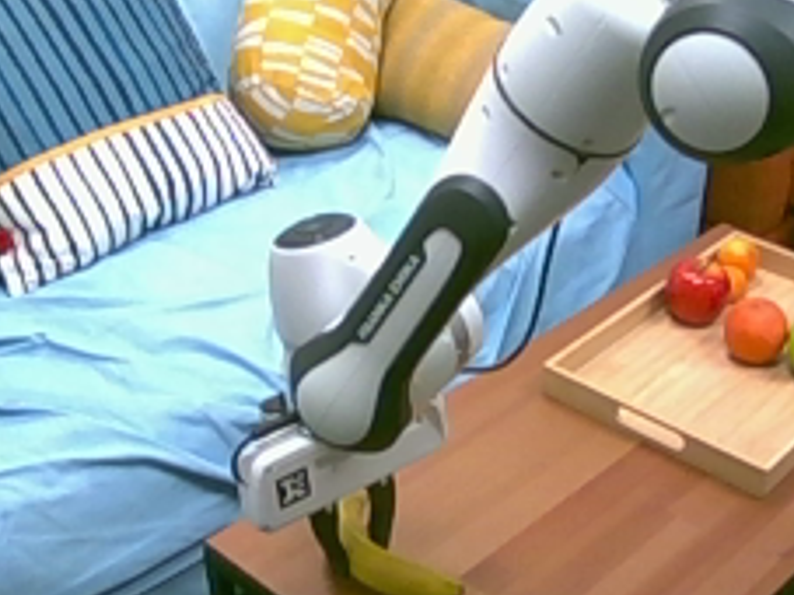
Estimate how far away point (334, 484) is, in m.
1.202
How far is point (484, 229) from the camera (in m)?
0.921
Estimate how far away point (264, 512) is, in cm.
116.6
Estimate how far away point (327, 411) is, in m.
1.017
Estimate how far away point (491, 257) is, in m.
0.933
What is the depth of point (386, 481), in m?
1.249
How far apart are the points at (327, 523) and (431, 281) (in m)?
0.351
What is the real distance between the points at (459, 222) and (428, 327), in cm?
8.2
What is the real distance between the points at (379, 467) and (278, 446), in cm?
10.7
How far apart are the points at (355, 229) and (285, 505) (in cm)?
24.9
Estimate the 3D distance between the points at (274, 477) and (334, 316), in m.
0.154
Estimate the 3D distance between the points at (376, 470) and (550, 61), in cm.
46.7
